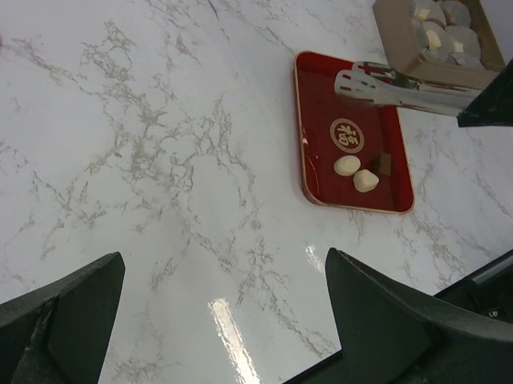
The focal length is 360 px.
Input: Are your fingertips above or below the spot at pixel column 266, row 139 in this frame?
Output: below
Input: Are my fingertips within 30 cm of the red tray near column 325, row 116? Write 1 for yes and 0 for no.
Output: 0
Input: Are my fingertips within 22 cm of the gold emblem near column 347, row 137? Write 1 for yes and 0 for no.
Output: 0
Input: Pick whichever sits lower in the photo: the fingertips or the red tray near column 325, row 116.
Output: the fingertips
